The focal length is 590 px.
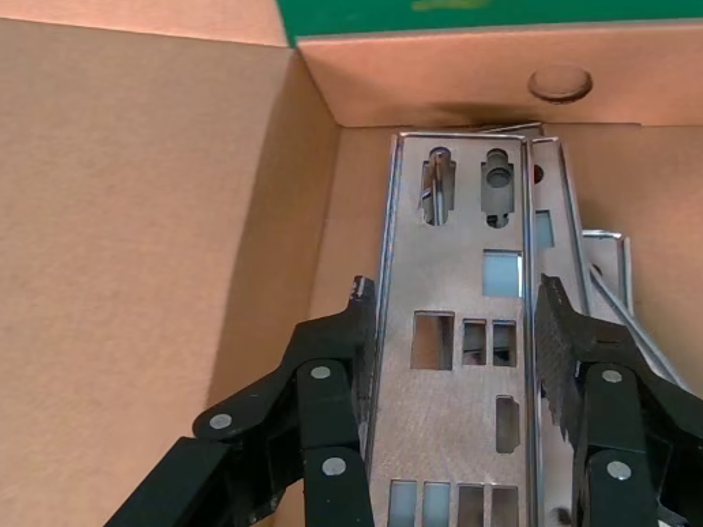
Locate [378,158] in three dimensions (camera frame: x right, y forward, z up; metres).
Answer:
(0.011, 0.231, 0.040)

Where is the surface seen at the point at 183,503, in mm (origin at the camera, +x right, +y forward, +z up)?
(-25, 92, -37)

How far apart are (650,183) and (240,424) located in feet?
0.535

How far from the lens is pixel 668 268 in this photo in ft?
0.610

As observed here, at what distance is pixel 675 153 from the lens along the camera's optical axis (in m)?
0.200

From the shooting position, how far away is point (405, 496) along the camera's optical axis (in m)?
0.146

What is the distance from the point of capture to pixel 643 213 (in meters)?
0.195

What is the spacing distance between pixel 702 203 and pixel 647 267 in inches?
1.21

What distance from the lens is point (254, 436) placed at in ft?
0.366

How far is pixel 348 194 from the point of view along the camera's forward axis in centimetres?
22.8

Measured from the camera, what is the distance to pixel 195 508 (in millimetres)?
95

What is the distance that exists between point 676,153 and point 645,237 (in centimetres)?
3.5

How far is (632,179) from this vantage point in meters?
0.200

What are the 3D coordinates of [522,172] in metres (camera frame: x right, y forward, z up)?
(0.054, 0.183, 0.029)

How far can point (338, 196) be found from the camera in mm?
229
